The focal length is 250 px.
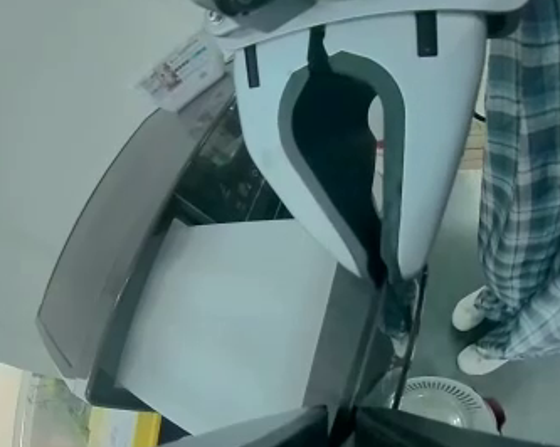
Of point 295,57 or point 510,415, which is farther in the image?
point 510,415

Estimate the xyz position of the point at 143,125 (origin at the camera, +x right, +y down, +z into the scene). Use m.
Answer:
(-0.338, -0.249, 0.621)

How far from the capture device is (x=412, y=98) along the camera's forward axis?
69mm

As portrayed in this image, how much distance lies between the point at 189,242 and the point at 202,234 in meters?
0.017

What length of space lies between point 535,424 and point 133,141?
1.377 m

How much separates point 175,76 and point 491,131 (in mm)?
489

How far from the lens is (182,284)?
0.225 m

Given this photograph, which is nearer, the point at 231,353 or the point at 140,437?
the point at 231,353

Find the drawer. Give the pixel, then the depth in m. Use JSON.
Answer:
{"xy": [229, 325], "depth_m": 0.175}

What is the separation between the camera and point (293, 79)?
3.64 inches

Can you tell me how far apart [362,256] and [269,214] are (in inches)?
10.12

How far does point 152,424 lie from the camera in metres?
0.488

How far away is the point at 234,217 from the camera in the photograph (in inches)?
12.45

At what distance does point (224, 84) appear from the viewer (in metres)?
0.404

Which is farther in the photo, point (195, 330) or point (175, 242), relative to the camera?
point (175, 242)

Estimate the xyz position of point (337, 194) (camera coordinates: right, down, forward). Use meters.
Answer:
(0.024, -0.013, 0.108)

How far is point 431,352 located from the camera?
0.720 metres

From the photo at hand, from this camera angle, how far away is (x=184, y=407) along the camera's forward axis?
0.156 metres
